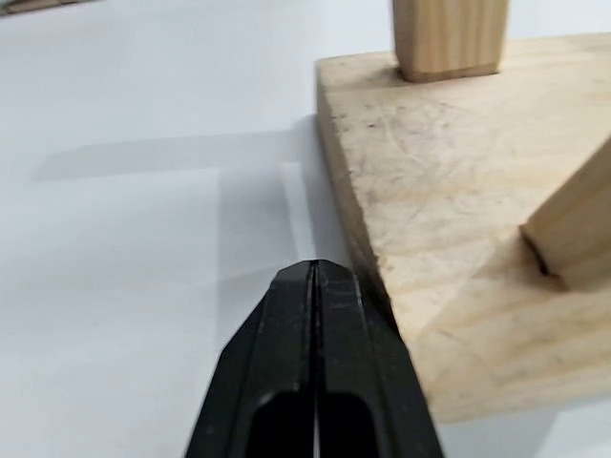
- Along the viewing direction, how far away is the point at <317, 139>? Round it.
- 15 centimeters
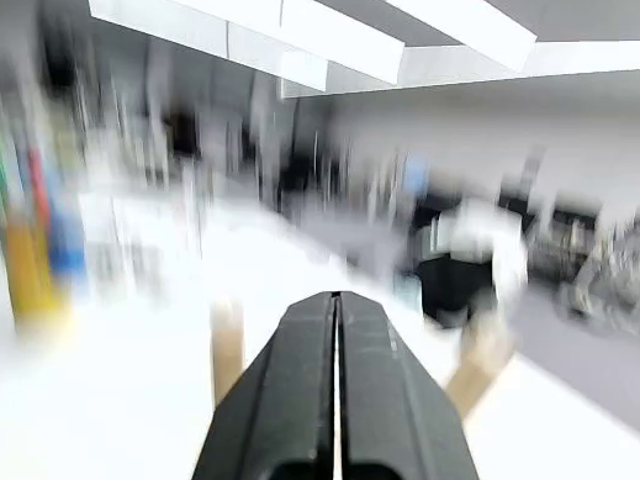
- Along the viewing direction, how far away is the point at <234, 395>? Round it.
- 6 centimeters
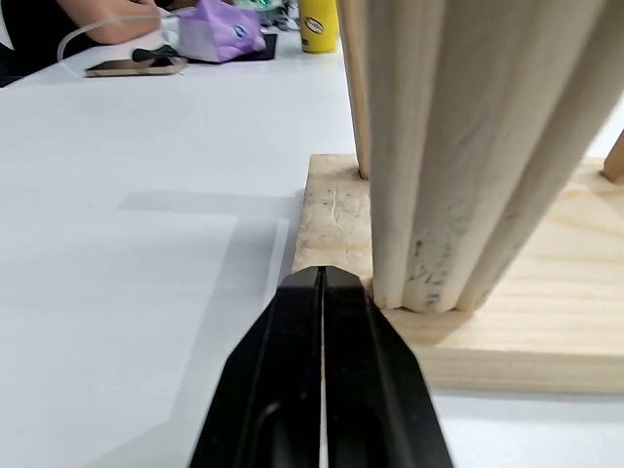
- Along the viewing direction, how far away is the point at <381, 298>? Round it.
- 10 centimeters
